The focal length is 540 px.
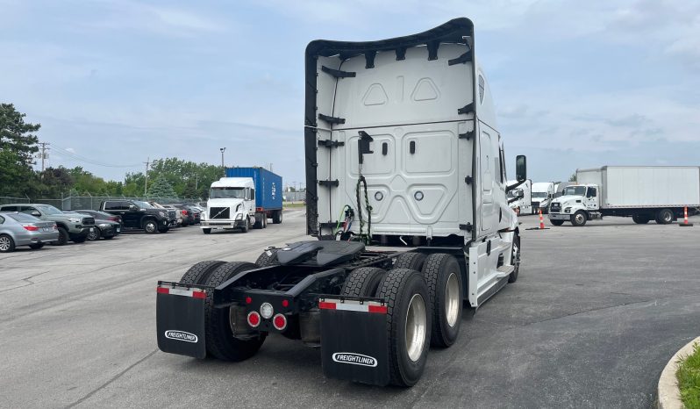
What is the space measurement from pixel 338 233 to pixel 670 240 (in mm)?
16933

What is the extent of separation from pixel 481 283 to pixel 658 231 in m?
22.1

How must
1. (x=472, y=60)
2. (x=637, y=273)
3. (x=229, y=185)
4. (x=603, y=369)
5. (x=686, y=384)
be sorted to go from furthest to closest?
(x=229, y=185), (x=637, y=273), (x=472, y=60), (x=603, y=369), (x=686, y=384)

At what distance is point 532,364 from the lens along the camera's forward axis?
5.21 metres

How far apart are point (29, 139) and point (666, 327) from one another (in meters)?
57.8

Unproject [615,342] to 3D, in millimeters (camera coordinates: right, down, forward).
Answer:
(2929, 1525, 5926)

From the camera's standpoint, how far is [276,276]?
19.0 feet

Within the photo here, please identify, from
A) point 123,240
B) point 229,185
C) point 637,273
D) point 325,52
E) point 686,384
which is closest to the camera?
point 686,384

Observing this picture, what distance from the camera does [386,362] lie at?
13.9 feet

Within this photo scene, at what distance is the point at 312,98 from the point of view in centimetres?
752

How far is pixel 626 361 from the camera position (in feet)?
17.3

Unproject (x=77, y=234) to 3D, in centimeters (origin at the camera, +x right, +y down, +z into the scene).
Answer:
(-1121, 125, 2209)

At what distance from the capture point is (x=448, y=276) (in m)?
5.94

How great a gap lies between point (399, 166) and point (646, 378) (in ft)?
12.8

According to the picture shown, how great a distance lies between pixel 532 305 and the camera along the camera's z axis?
8.00 meters

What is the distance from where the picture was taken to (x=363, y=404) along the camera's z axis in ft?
14.0

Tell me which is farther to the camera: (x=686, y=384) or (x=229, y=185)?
(x=229, y=185)

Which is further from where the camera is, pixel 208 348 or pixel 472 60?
pixel 472 60

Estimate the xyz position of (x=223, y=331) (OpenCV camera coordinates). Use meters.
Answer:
(-1.20, 1.20, 5.06)

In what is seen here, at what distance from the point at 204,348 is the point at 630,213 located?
103 ft

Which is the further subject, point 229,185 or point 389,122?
point 229,185

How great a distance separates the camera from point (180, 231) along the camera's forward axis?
3114 cm

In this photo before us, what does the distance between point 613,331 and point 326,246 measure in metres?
3.61
